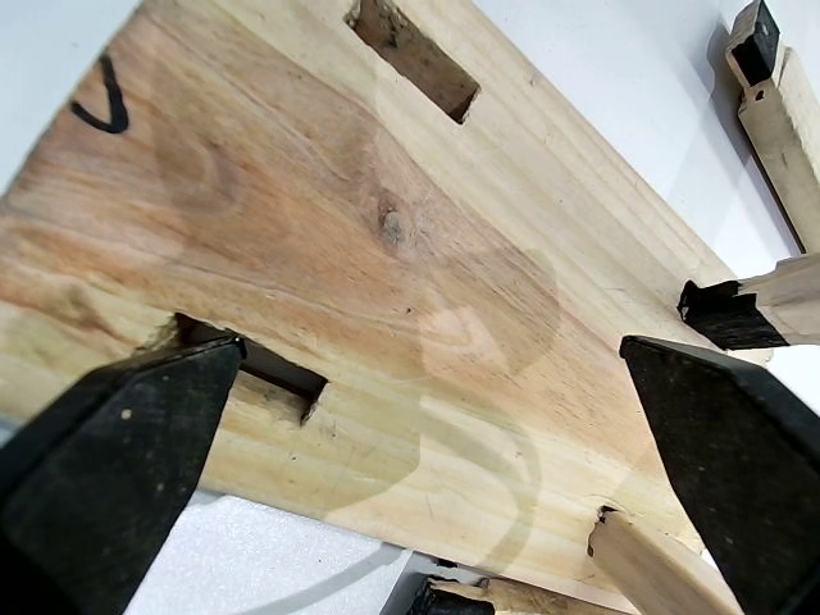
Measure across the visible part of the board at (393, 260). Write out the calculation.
Physical span ≈ 16.6 cm
Endpoints: (32, 153), (633, 332)
Span in the image = √((633 − 32)² + (332 − 153)²) = 627 px
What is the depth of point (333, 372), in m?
0.098
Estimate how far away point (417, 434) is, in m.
0.110
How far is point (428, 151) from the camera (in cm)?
10.3
